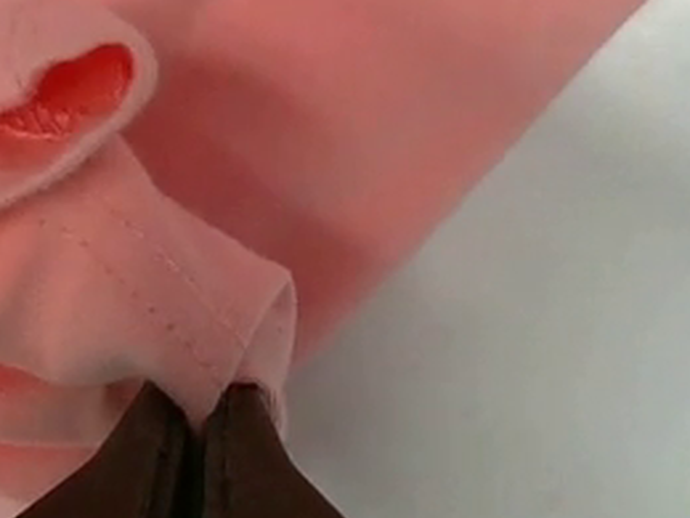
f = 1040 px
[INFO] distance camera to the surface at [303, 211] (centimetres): 22.8
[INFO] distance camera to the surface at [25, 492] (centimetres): 14.4
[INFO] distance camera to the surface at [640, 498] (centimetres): 24.3
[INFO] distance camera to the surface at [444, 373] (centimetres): 23.7
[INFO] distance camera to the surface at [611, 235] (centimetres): 22.5
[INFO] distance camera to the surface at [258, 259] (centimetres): 14.2
